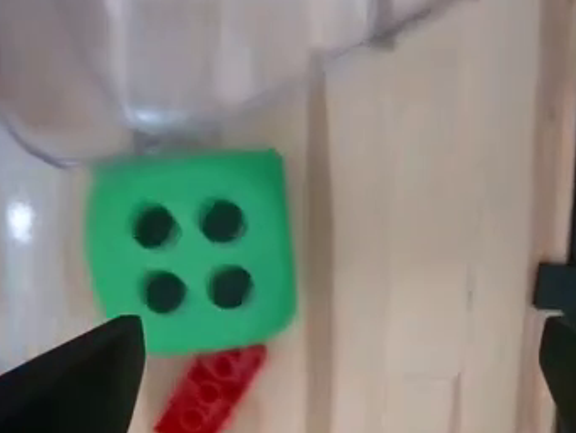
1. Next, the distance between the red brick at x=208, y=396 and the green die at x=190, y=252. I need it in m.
0.103 m
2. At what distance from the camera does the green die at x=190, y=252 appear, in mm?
209 mm
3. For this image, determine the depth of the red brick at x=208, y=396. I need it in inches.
10.9 in
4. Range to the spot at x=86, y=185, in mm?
285 mm
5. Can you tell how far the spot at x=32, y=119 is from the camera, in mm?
281 mm
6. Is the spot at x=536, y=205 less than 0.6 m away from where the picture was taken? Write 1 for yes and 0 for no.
1
